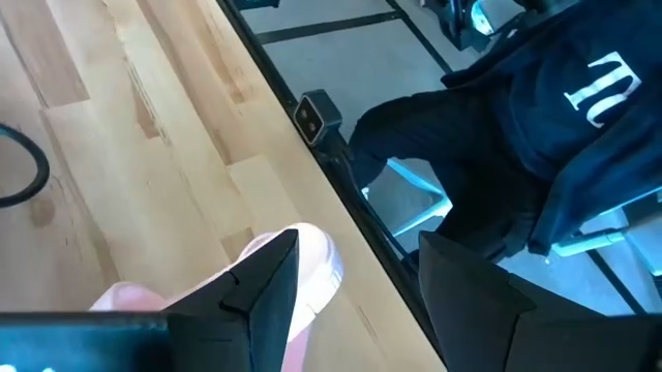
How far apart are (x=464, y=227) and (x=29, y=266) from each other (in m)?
0.81

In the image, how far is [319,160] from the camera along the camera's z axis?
384 millimetres

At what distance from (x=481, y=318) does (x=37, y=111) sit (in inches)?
16.02

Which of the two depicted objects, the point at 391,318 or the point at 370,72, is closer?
the point at 391,318

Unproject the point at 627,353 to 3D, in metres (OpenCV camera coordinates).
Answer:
(0.035, 0.020, 0.040)

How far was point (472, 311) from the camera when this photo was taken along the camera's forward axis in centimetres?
7.2

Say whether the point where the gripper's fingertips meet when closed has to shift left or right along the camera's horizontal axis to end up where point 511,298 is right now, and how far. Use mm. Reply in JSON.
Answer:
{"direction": "right", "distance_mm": 24}

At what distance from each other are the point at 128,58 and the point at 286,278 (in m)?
0.39

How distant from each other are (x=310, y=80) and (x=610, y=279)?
176.5 centimetres

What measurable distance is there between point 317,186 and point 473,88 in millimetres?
582

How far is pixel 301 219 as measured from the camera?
34.9 cm

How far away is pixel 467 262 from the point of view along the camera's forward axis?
0.263 feet

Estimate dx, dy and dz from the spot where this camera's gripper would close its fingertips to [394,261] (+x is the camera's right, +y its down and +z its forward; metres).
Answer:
(0.056, 0.059, 0.251)

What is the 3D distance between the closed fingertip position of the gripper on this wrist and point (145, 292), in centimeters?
18.7

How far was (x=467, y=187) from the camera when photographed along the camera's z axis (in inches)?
34.07

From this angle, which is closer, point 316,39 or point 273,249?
point 273,249

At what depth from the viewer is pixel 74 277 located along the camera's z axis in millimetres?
266

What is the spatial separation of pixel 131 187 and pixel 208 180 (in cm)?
6.8

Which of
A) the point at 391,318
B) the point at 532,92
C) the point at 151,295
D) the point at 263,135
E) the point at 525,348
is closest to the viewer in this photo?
the point at 525,348

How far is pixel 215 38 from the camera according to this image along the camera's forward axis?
0.42 metres

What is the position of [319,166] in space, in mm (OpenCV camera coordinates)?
(-16, -25, 383)

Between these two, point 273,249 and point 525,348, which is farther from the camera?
point 273,249

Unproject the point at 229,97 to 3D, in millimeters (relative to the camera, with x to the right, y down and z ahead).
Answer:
(-120, -106, 386)

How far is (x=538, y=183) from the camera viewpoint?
704 millimetres

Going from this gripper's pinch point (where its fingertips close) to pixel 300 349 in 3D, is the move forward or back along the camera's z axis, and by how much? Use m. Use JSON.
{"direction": "forward", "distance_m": 0.176}

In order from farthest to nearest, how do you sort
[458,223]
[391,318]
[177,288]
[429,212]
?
[429,212]
[458,223]
[391,318]
[177,288]

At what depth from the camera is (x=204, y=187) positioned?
0.33 m
